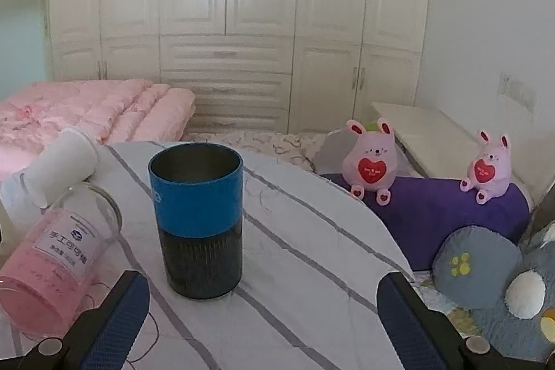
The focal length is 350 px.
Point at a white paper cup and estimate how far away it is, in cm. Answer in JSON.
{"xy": [67, 162], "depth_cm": 35.8}
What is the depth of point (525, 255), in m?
0.544
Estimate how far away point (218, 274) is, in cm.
24.7
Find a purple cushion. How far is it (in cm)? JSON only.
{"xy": [424, 210], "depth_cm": 66.7}
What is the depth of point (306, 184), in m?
0.419
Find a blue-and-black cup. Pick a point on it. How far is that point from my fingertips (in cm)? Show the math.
Where the fingertips would meet: at (265, 281), depth ≈ 12.9 cm
Blue-and-black cup: at (207, 256), depth ≈ 23.5 cm
Forward = object depth - fingertip depth = 23.5 - 12.9 = 10.6 cm
Right of the fingertips ≈ -3.9 cm
Down from the fingertips ≈ 1.2 cm
Total distance = sqrt(forward^2 + right^2 + down^2) = sqrt(10.6^2 + (-3.9)^2 + 1.2^2) = 11.4 cm
